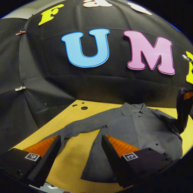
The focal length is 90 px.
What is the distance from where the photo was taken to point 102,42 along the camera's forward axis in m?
0.431

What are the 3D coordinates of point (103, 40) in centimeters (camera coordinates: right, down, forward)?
(6.3, -39.0, 42.2)

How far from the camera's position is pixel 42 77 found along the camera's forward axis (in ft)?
2.164

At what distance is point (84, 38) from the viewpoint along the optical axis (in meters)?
0.439

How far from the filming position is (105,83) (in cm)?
59.5

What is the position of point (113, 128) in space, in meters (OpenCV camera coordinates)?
(0.095, 0.185, 0.411)

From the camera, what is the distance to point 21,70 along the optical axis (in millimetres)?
506

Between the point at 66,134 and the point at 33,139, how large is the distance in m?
0.192

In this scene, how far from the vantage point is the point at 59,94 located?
2.427 feet

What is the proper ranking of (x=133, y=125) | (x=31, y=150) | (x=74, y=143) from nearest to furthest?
(x=31, y=150), (x=74, y=143), (x=133, y=125)

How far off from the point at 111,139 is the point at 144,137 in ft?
1.004

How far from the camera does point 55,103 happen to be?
0.752m

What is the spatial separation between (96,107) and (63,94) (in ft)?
1.110

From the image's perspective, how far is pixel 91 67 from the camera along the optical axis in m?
0.545

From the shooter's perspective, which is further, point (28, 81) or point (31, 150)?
point (28, 81)

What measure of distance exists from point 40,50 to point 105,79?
0.620 m

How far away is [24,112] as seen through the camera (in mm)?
548

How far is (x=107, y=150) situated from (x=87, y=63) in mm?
548

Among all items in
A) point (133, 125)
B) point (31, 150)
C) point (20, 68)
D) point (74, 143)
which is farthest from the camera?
point (20, 68)

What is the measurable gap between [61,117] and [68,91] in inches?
11.66

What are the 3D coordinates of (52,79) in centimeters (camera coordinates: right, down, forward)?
(-38.1, -17.9, 67.2)

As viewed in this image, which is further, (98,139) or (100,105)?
(100,105)

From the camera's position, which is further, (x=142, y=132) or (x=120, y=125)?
(x=120, y=125)
